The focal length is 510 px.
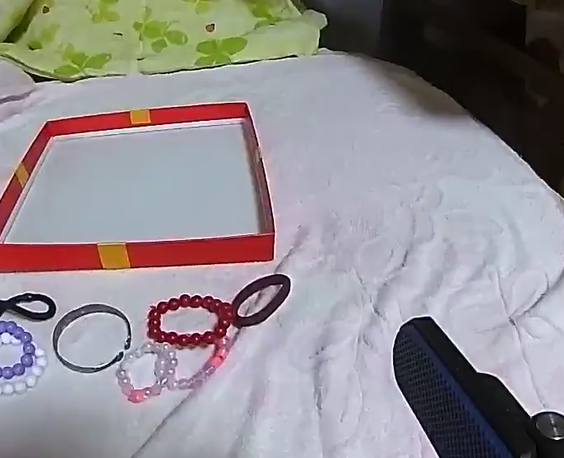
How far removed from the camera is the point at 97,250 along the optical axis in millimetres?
402

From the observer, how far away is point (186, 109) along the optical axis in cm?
61.8

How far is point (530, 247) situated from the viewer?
1.481 ft

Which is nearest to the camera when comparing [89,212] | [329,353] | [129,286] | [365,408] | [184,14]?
[365,408]

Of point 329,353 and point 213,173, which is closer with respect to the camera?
point 329,353

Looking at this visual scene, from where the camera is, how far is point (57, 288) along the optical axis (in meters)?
0.405

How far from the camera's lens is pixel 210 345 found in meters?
0.364

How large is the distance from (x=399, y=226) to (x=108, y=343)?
286 mm

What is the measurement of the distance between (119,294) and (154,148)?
0.236 metres

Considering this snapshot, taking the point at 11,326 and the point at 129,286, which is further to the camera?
the point at 129,286

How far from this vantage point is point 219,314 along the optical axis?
388mm

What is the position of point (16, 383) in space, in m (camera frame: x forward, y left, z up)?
(0.326, 0.189, -0.121)

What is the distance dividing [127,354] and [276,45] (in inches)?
25.90

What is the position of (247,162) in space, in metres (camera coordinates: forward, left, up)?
(0.558, 0.038, 0.074)

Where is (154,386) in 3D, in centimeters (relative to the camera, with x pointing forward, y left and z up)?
(33.4, 8.4, -11.2)

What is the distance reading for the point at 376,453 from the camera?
0.302m

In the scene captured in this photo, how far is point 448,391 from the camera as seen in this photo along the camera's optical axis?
0.092 meters

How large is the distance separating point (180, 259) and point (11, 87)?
0.547 metres

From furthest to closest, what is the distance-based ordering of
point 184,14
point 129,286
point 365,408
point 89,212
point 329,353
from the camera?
point 184,14, point 89,212, point 129,286, point 329,353, point 365,408

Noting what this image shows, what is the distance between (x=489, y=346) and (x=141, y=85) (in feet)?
2.119

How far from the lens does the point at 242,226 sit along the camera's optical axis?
47.1cm

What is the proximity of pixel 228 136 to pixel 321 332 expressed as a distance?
316mm

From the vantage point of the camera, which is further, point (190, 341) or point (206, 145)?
point (206, 145)
